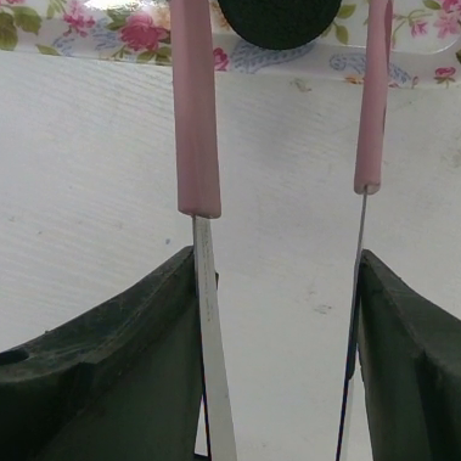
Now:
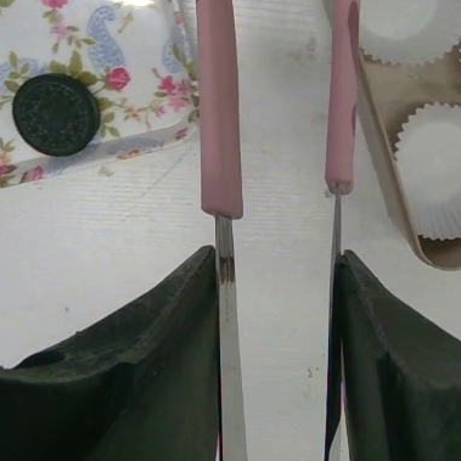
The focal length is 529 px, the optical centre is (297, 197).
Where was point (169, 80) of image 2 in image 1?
out of view
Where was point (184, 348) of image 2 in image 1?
on the gripper
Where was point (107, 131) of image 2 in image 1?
[332, 31]
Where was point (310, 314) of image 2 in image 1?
hidden
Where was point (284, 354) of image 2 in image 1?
hidden
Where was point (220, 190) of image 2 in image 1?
moved
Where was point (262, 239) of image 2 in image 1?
[452, 231]
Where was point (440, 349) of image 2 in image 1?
on the gripper
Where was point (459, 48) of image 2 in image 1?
out of view
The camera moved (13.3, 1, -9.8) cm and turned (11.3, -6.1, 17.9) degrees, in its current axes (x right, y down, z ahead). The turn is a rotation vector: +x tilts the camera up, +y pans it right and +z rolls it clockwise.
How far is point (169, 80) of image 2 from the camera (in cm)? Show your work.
In image 1: out of view, so can't triangulate
Depth by eye ≈ 30.2 cm
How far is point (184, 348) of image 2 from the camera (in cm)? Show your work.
In image 1: it moves with the camera, so can't triangulate
Depth by eye ≈ 9.5 cm
